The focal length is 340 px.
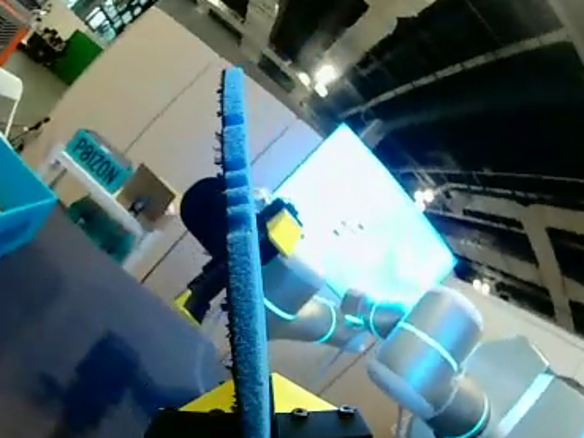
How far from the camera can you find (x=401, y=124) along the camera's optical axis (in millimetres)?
6060

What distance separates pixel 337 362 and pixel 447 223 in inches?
206.61

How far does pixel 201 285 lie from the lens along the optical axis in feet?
1.031

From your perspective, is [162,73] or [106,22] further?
[106,22]

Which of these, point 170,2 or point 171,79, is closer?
point 171,79

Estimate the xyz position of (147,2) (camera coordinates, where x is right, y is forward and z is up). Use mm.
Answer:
(-2972, 5726, 4863)

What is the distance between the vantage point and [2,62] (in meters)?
1.944

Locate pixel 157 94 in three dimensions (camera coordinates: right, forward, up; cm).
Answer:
(-98.4, 225.5, 96.3)

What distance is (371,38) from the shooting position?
470.1 cm

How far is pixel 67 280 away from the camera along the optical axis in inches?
25.63

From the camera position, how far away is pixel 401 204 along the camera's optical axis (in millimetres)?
1766

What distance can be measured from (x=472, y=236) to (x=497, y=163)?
76.10 inches

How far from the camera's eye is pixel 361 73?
567.2 centimetres

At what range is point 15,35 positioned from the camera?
1.846m

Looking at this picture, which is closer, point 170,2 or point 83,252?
point 83,252

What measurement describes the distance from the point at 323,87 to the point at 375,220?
17.828 ft

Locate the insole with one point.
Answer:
[242, 272]

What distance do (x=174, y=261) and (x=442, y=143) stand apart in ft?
16.881
